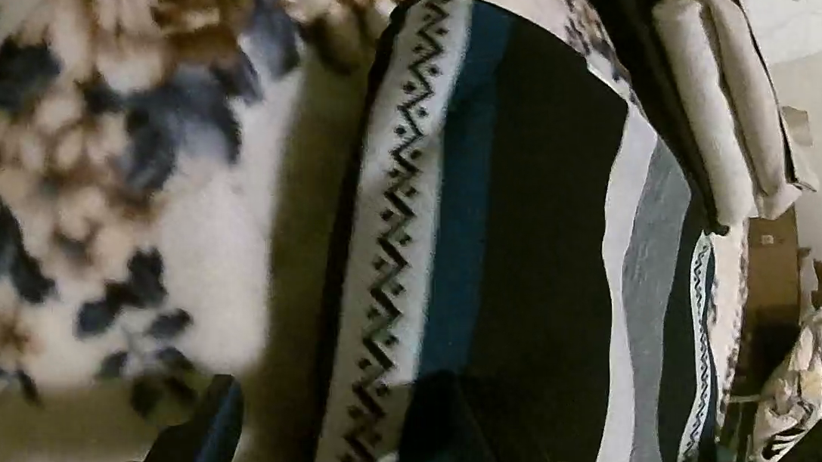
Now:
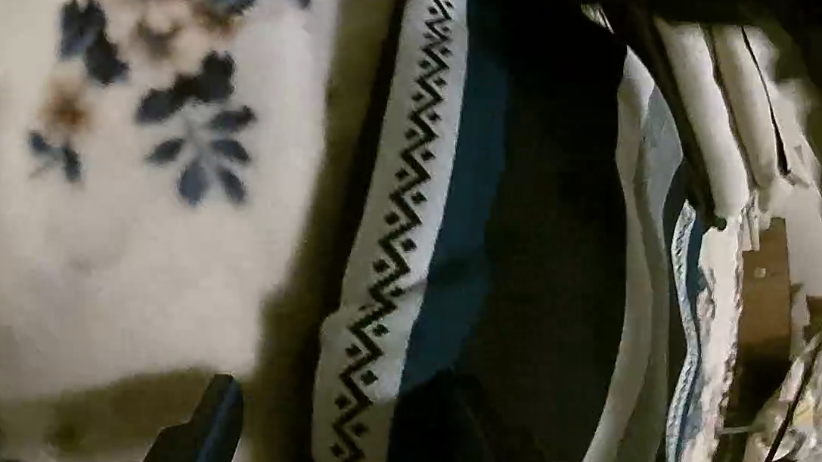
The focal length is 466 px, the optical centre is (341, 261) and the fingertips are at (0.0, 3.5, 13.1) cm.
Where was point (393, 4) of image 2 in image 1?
[356, 122]
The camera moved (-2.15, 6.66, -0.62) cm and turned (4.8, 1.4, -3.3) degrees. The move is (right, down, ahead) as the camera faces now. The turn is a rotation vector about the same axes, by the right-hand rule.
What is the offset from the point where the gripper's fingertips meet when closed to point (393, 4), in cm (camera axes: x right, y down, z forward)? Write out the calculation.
Same point in image 1: (356, 122)
Lens distortion: too large to triangulate
Depth ≈ 17.6 cm
Right of the camera ≈ 2.2 cm
Down from the camera ≈ -10.9 cm
Offset = (right, down, depth) - fingertips = (2.2, -10.9, 17.6) - (0.0, 3.5, 13.1) = (2.2, -14.4, 4.5) cm
If I closed now, would that point be between the fingertips? no
